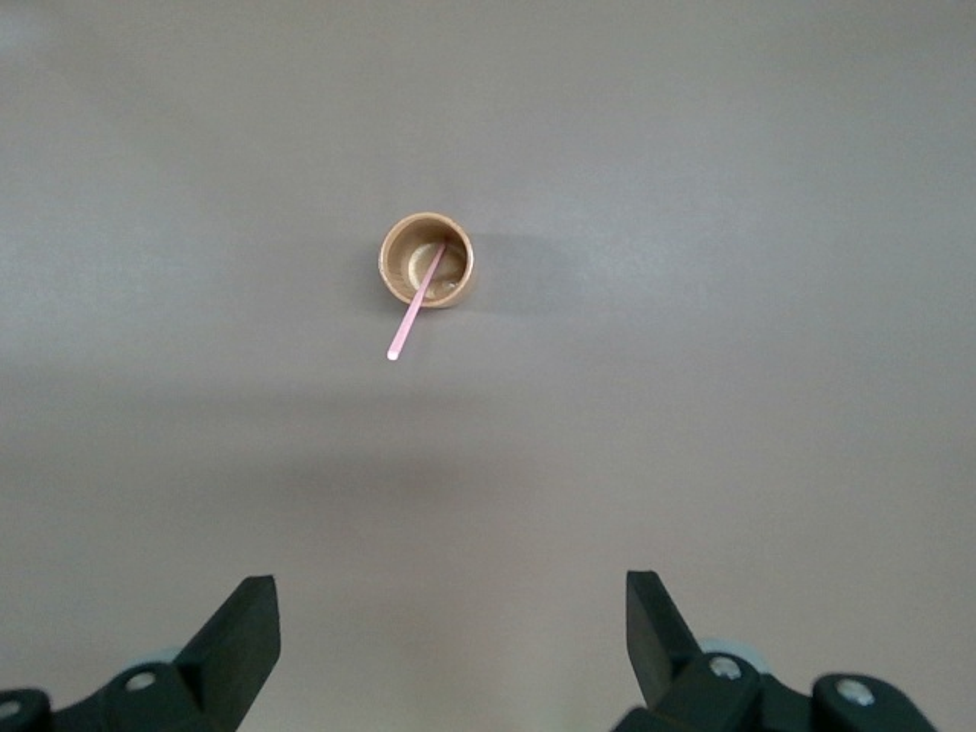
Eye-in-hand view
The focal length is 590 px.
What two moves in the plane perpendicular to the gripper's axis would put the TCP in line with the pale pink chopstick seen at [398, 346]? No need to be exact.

left: 6 cm; up: 4 cm

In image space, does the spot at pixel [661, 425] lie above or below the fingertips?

above

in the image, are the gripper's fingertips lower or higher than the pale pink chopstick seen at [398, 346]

lower

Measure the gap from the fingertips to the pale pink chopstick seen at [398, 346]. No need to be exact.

approximately 34 cm

